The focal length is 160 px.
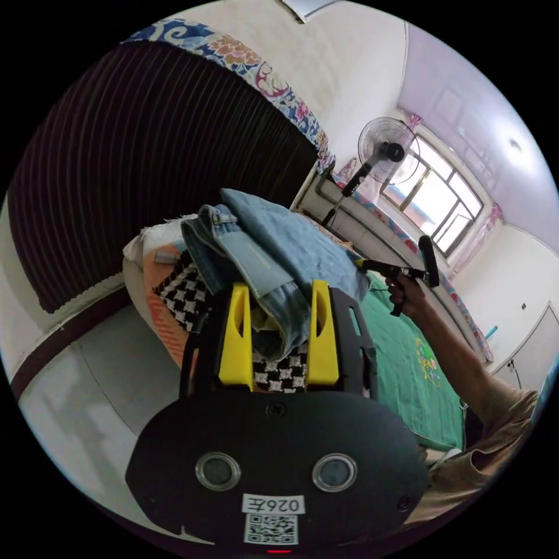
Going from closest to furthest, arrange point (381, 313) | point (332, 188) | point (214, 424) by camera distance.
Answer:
point (214, 424)
point (381, 313)
point (332, 188)

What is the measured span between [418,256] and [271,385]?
1.773 m

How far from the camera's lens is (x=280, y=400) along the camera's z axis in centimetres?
4.9

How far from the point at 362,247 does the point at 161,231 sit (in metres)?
1.664

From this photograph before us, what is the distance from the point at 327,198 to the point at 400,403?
1698mm

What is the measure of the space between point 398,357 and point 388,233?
4.172 ft

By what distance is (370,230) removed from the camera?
1.435 meters

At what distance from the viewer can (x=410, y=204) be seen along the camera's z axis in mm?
2648

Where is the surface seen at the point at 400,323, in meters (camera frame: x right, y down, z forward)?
(0.659, 0.216, 0.758)

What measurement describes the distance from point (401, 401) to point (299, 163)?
4.241 ft

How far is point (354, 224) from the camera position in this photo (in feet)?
4.858

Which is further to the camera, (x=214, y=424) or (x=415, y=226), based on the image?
(x=415, y=226)

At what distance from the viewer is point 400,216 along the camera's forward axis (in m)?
2.715

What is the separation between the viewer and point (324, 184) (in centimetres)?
146.0

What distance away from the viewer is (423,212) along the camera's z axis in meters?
2.592

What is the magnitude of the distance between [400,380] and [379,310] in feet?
1.198

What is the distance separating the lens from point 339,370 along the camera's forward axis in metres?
0.067

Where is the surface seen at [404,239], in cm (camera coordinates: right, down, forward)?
(118.1, -43.8, 129.5)

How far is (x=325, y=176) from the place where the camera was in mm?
1411

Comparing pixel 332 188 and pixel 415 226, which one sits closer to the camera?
pixel 332 188

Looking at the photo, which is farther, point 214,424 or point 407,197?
point 407,197

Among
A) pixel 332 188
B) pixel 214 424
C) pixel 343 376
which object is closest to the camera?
pixel 214 424

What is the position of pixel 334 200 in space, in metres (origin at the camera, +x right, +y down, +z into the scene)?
(0.522, -0.834, 1.470)
